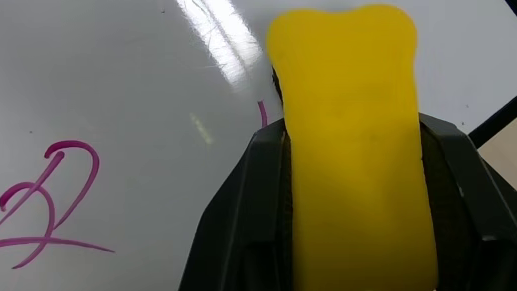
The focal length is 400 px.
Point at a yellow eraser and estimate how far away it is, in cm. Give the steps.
Pixel: (362, 223)
Edge pixels: (291, 161), (420, 149)
Apparent span = √((420 - 291)² + (161 - 149)²) = 130 px
Physical span ≈ 2.7 cm
Distance = focal length × physical span / apparent span = 400 × 2.7 / 130 = 8.3 cm
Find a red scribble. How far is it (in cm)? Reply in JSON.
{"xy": [35, 186], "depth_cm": 9.7}
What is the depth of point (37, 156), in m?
0.098
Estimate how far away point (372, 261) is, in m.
0.075
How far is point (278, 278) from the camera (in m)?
0.063
